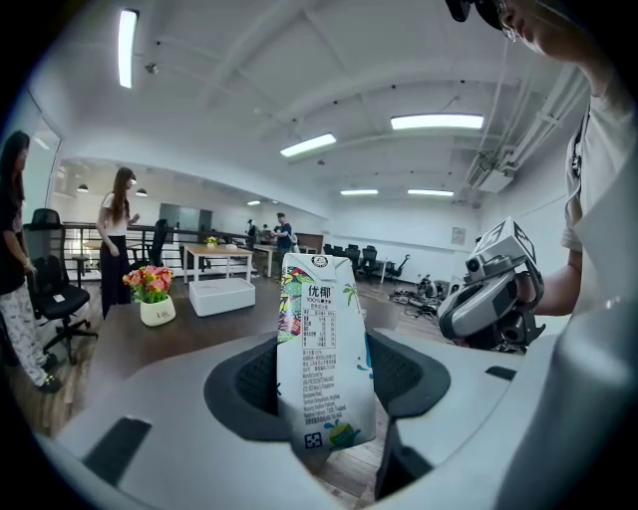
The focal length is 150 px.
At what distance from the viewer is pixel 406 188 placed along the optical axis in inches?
180.15

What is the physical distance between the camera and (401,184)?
14.508 ft

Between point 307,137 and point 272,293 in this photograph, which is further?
point 307,137

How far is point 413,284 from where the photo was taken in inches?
193.89

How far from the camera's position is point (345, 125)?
2.555 metres

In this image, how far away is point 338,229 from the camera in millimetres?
6295

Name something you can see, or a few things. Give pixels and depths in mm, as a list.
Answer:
- carton (321, 329): 97 mm

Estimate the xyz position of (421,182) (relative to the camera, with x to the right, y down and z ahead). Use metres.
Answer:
(2.954, -2.270, 3.965)

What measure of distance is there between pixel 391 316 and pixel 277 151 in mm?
4649

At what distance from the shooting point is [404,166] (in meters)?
3.470

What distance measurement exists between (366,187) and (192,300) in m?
5.754

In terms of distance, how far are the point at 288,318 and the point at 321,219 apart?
6.800 meters

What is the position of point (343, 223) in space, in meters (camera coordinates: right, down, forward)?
(0.737, -1.341, 6.165)

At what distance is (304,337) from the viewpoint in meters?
0.092

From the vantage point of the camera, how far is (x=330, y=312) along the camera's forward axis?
0.102m

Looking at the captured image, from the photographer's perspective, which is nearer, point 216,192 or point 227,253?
point 227,253

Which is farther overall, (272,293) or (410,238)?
(410,238)

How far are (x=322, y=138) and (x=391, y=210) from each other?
12.735ft
